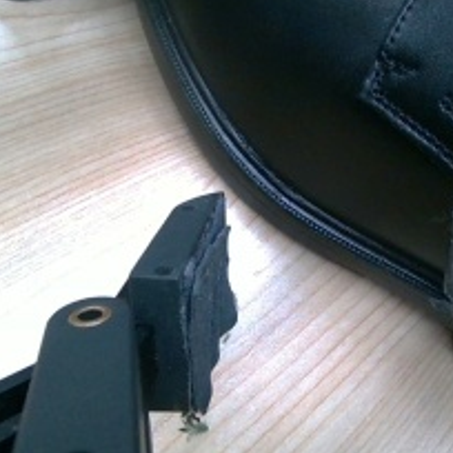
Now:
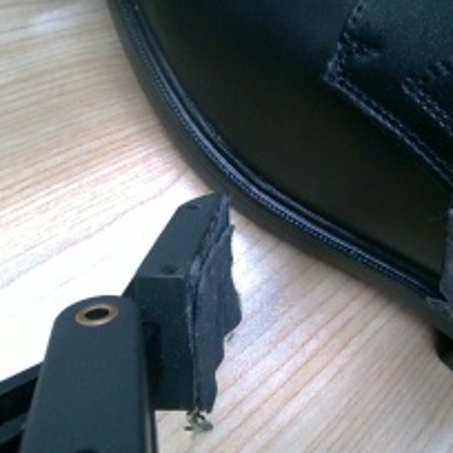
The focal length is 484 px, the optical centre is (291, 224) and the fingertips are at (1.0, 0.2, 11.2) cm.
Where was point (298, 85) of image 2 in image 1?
[334, 100]
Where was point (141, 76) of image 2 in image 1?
[172, 86]
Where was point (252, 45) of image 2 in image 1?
[289, 60]
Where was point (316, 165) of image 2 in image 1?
[347, 177]
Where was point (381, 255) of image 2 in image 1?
[405, 263]
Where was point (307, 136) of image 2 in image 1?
[340, 149]
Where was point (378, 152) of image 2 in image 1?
[412, 166]
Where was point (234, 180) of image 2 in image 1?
[263, 189]
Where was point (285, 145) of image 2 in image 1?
[317, 157]
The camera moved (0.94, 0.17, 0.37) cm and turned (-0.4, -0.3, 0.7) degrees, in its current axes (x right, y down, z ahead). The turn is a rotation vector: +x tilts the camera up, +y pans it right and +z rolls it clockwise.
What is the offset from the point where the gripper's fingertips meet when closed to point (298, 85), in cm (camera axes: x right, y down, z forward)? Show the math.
Match in image 1: (334, 100)
Lens distortion: small
Without the rotation = (334, 100) rotated by (0.4, 0.3, -0.7) degrees = (335, 96)
Disparity in x = 335 - 298 = 37 px
Pixels from centre = 335 - 291 = 44 px
Depth = (focal length * move right - pixels from centre * move ahead) / disparity = (484 * 0.94 - 44 * 0.37) / 37 = (454.96 - 16.28) / 37 = 438.68 / 37 = 11.9 cm
Right of the camera = (x - centre x) * depth / focal length = (298 - 291) * 11.9 / 484 = 0.2 cm
Down from the camera = (y - centre y) * depth / focal length = (85 - 224) * 11.9 / 484 = -3.4 cm
Offset = (right, down, depth) - fingertips = (0.2, -3.4, 11.9) - (1.0, 0.2, 11.2) = (-0.8, -3.6, 0.7) cm
Would the fingertips close on that exact spot? no
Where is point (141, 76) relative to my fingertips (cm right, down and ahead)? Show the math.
Match in image 1: (172, 86)
Lens distortion: small
Without the rotation = (172, 86) rotated by (0.4, 0.3, -0.7) degrees = (173, 84)
Disparity in x = 173 - 141 = 32 px
Pixels from centre = 173 - 291 = -118 px
Depth = (focal length * move right - pixels from centre * move ahead) / disparity = (484 * 0.94 - (-118) * 0.37) / 32 = (454.96 - (-43.66)) / 32 = 498.62 / 32 = 15.6 cm
Right of the camera = (x - centre x) * depth / focal length = (141 - 291) * 15.6 / 484 = -4.8 cm
Down from the camera = (y - centre y) * depth / focal length = (76 - 224) * 15.6 / 484 = -4.8 cm
Offset = (right, down, depth) - fingertips = (-4.8, -4.8, 15.6) - (1.0, 0.2, 11.2) = (-5.8, -5.0, 4.4) cm
Would the fingertips close on that exact spot? no
